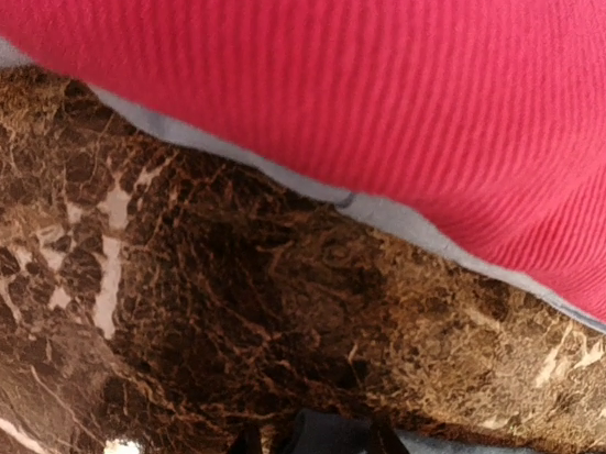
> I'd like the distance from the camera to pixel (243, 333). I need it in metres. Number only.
0.093
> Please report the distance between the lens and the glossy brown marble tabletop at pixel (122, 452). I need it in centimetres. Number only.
8.7
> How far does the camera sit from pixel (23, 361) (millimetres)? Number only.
82
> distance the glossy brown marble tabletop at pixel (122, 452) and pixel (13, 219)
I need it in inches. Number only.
2.8
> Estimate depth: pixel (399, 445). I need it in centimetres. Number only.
7.4
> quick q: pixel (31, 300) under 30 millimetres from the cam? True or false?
false
